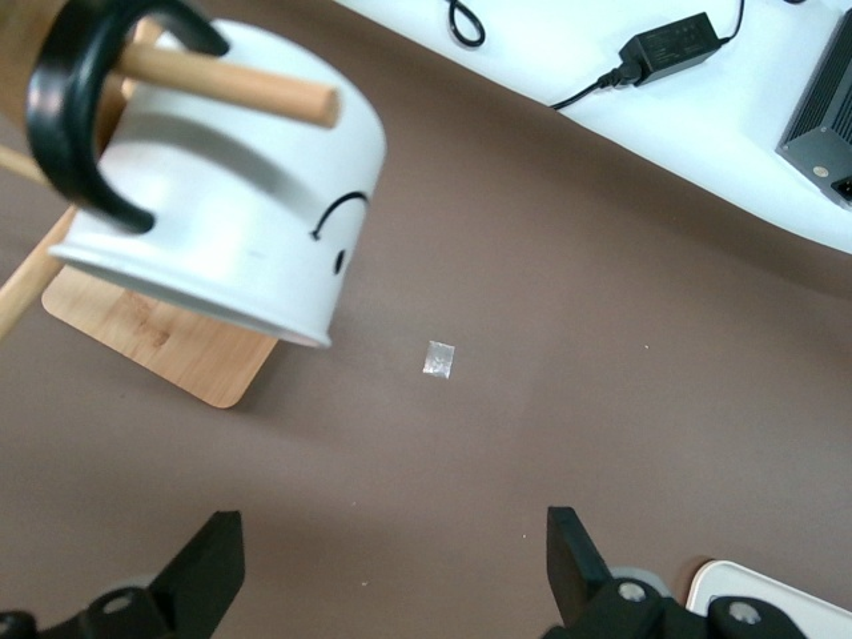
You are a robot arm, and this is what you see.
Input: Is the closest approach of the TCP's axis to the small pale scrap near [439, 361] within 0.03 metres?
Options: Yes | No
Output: Yes
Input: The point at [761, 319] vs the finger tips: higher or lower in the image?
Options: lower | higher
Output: higher
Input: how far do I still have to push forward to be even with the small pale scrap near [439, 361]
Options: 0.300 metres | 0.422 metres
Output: 0.300 metres
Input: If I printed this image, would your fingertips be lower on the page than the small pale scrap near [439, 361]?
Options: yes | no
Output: yes
